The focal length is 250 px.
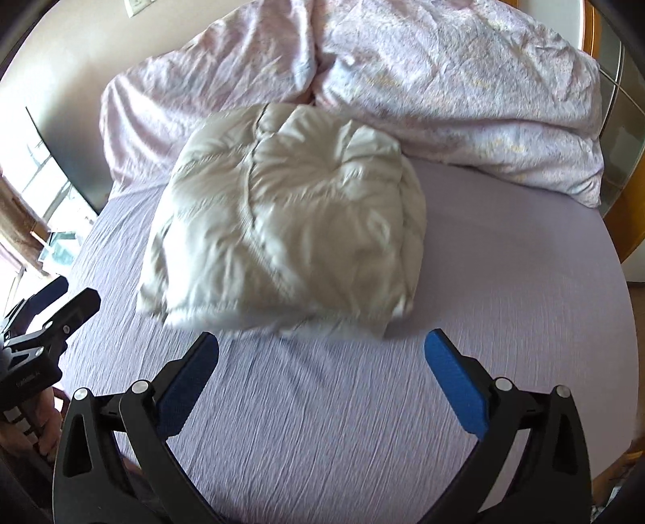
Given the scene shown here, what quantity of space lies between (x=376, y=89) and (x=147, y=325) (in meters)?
0.46

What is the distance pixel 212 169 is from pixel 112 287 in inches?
11.28

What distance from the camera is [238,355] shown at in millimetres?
238

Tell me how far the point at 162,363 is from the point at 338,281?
24.2cm

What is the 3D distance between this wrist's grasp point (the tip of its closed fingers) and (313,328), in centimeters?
8.0

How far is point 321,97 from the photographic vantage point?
0.33 m

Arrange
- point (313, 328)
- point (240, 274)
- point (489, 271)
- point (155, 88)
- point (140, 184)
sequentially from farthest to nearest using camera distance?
point (140, 184) → point (155, 88) → point (489, 271) → point (313, 328) → point (240, 274)

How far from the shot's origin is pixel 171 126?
360 millimetres

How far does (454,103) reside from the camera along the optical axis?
0.857ft

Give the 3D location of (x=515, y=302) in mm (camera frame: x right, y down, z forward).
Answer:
(226, 48, 221)

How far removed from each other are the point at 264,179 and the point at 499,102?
34.2cm

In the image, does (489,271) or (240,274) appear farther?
(489,271)

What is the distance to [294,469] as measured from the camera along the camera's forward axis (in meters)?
0.17

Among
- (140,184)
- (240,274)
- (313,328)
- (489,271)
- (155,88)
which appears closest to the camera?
(240,274)

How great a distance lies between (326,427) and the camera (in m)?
0.19

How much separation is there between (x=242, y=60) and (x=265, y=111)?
0.558 ft

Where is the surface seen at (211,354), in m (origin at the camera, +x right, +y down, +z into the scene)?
(-0.051, 0.043, 0.101)

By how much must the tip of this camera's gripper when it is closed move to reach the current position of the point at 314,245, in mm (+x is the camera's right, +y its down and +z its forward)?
(-6, -47, 38)

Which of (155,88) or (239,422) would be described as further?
(155,88)

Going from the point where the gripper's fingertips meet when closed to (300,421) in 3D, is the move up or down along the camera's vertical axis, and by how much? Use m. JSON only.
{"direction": "down", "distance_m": 0.113}

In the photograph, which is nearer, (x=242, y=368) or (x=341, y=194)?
(x=341, y=194)

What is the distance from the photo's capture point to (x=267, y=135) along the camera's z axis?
237mm

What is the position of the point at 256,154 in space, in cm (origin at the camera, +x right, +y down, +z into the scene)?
(-6.5, -10.7, 22.6)

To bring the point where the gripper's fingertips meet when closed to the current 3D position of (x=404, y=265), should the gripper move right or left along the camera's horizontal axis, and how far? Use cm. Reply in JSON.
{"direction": "right", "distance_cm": 6.2}

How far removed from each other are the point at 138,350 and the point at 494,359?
1.395ft

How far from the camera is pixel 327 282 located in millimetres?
166

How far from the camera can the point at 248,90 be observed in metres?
0.32
